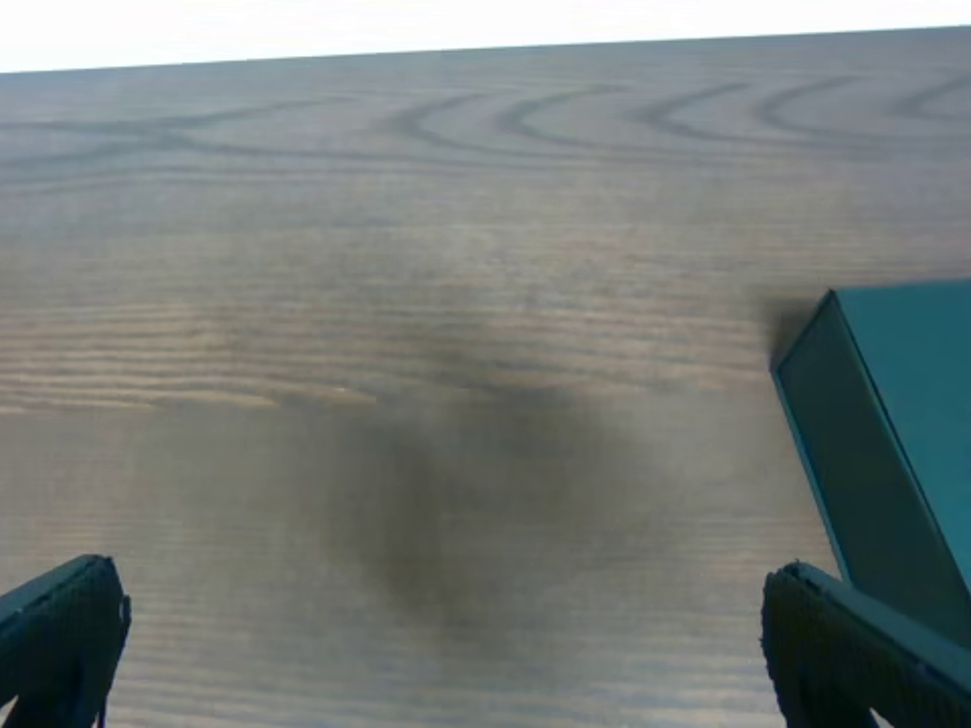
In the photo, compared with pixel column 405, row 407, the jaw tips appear lower.
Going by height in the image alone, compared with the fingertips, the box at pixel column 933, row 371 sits higher.
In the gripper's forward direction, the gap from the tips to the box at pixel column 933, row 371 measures 194 mm.
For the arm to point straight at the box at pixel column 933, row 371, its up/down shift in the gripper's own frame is 60 mm down.
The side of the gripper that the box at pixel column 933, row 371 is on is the right.
